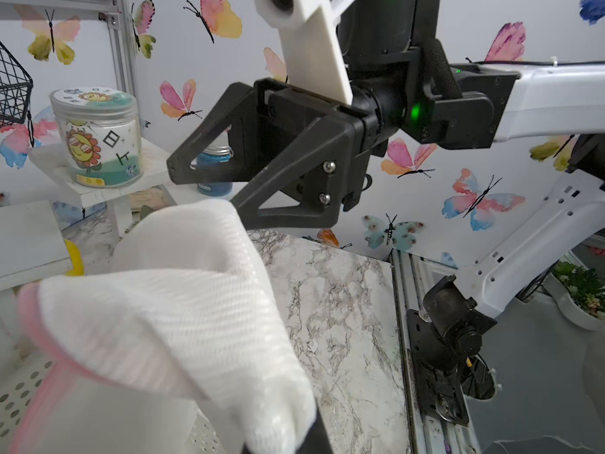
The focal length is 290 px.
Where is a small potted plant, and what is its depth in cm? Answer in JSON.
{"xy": [586, 303], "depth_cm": 66.0}
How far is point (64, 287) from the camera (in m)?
0.071
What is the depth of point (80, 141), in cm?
31.5
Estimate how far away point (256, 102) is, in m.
0.190
